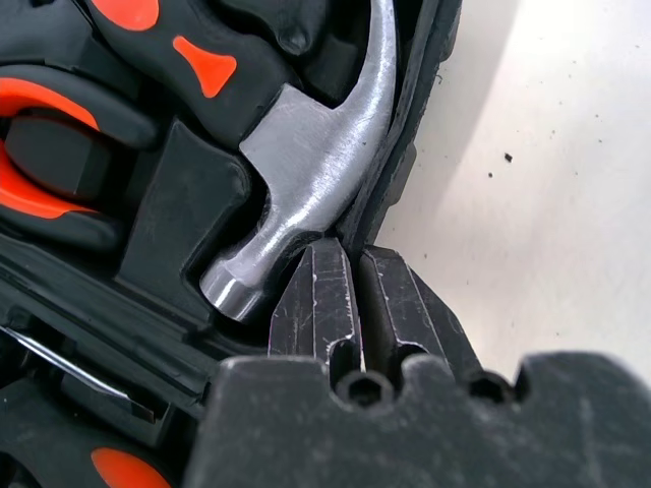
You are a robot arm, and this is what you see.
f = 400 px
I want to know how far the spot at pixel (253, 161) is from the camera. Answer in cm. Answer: 10.9 centimetres
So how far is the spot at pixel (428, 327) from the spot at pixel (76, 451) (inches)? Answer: 5.0 inches
